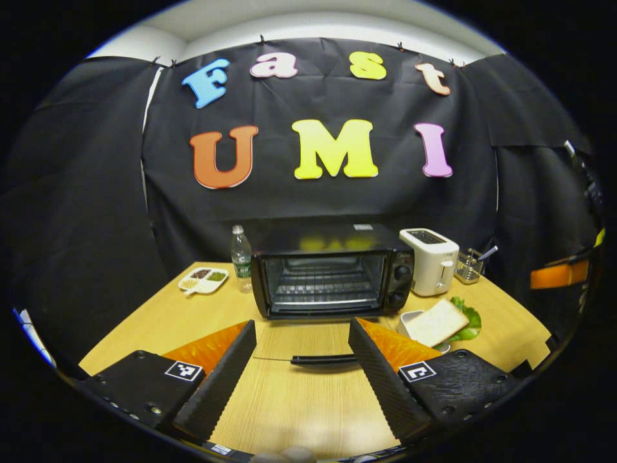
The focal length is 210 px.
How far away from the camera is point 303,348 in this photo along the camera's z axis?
332 mm

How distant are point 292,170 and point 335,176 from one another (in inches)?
6.46

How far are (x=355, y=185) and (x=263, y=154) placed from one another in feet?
1.232

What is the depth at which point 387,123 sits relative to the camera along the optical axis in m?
0.697

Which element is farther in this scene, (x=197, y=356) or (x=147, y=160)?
(x=147, y=160)

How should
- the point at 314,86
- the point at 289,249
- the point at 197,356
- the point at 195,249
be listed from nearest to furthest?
1. the point at 197,356
2. the point at 289,249
3. the point at 314,86
4. the point at 195,249

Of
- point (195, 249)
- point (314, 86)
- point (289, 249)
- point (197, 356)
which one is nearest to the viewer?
point (197, 356)

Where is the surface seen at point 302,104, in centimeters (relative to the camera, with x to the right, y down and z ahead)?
(-2.3, -57.7, 67.5)

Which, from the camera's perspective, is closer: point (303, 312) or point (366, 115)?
point (303, 312)

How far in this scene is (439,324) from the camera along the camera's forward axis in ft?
0.863

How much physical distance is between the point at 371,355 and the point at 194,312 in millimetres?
492

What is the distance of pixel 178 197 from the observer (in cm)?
73.6

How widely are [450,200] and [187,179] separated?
3.709 ft

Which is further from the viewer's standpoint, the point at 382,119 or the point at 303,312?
the point at 382,119

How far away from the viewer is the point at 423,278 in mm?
449

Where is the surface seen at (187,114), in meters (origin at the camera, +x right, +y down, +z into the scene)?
(-0.529, -0.592, 0.643)

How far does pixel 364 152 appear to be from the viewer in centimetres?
72.7

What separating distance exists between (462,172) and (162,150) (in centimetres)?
135.3

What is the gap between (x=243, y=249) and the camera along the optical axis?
53.5 cm

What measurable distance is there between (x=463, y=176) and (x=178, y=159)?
1.263 meters

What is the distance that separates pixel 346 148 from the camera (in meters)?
0.723

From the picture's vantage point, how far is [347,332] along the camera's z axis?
37.0 cm

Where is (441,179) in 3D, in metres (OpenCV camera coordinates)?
(0.574, -0.257, 0.725)
